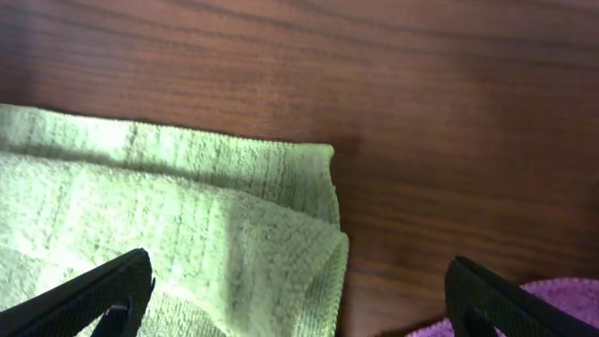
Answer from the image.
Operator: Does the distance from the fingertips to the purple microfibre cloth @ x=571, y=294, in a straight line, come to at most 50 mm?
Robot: No
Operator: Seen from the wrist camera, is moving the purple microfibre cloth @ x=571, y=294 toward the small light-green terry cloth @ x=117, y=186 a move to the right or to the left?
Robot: Left
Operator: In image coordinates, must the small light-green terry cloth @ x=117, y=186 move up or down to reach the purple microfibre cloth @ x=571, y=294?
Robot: Down
